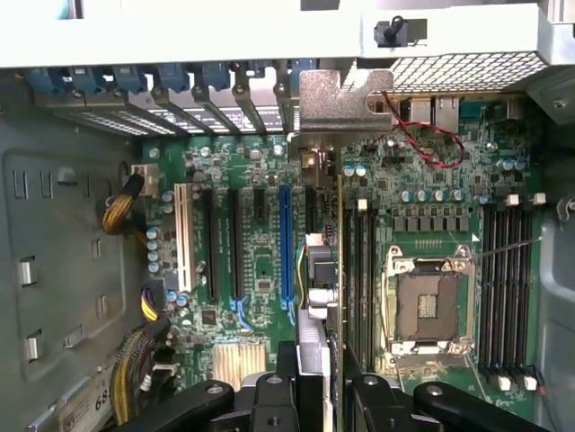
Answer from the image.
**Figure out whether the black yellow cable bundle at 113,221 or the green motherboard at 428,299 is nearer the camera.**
The black yellow cable bundle is nearer.

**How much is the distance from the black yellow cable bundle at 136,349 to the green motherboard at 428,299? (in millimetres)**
They're about 224mm apart.

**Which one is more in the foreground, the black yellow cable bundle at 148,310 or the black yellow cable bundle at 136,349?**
The black yellow cable bundle at 136,349 is the nearer one.

